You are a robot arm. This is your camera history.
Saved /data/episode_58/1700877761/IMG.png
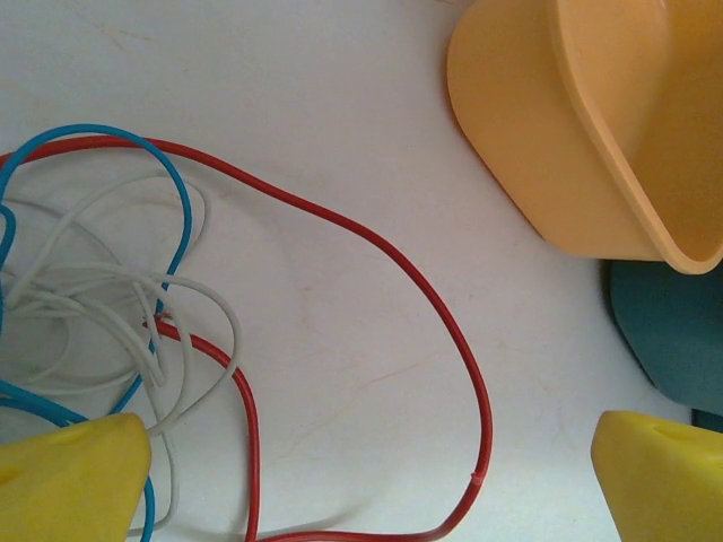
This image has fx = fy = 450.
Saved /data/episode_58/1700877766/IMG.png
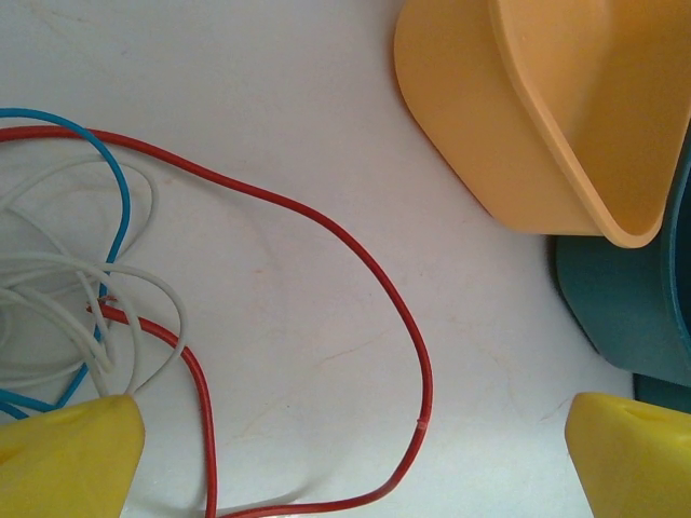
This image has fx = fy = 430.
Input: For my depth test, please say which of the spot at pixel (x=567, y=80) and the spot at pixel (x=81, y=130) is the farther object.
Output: the spot at pixel (x=567, y=80)
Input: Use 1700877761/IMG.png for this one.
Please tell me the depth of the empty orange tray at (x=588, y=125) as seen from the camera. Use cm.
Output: 14.5 centimetres
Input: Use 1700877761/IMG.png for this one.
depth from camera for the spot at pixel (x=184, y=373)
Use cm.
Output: 13.3 centimetres
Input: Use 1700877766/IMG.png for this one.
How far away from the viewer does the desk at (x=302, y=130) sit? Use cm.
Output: 16.3 centimetres
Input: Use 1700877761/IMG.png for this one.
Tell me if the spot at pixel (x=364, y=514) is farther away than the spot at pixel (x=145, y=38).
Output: yes
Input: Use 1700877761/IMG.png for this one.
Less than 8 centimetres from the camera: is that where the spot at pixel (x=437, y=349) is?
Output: no
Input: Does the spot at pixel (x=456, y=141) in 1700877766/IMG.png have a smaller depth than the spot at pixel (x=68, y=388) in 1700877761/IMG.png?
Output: no
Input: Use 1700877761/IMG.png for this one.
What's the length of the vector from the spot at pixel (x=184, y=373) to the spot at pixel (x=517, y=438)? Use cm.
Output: 16.4 centimetres
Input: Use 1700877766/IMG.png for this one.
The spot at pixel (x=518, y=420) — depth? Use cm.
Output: 24.5 centimetres
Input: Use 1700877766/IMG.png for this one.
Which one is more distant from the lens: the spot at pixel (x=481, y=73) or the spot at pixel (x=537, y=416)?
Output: the spot at pixel (x=537, y=416)
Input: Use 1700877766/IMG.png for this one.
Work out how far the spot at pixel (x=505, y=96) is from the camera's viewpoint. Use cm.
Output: 14.8 centimetres
